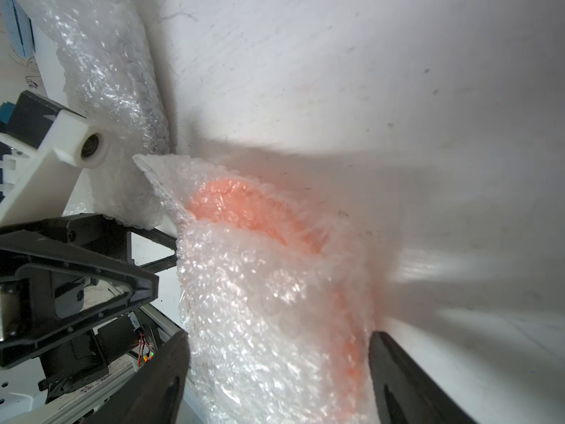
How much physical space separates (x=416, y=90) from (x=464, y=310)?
0.246 ft

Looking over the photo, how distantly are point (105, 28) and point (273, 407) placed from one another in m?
0.225

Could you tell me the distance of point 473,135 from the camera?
0.074 meters

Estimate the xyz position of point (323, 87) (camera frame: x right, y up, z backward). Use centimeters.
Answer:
(1.7, 4.7, -9.8)

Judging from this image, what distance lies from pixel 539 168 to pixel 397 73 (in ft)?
0.156

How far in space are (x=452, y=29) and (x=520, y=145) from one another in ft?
0.119

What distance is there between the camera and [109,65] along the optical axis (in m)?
0.153

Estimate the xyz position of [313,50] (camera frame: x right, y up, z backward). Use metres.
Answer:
(0.012, 0.061, -0.096)

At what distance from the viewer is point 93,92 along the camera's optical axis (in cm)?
16.1

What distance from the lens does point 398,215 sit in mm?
95

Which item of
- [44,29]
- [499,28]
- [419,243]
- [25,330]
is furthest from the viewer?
[44,29]

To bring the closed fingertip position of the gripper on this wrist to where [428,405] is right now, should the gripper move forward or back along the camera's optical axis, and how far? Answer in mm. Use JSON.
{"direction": "back", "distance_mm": 31}

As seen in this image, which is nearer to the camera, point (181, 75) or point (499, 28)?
point (499, 28)

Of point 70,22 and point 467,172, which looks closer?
point 467,172

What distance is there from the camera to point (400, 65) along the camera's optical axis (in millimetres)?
80

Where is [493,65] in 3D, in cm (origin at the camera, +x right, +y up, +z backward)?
(5.8, 3.8, -6.8)

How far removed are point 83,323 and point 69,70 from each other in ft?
0.535

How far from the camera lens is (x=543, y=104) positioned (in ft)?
0.210

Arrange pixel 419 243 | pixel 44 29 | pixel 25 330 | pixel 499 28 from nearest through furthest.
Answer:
pixel 499 28 < pixel 419 243 < pixel 25 330 < pixel 44 29

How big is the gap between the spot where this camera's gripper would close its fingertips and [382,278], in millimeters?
53

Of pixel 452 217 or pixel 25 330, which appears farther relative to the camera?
pixel 25 330

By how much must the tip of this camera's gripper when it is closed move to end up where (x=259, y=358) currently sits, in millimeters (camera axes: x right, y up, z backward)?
(-8, -11, -10)

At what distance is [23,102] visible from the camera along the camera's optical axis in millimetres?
140

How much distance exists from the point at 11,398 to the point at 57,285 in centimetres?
35.1

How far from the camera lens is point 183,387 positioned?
0.091 meters

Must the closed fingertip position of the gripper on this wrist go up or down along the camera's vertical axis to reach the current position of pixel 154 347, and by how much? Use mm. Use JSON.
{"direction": "down", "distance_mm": 170}

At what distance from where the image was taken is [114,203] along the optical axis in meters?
0.177
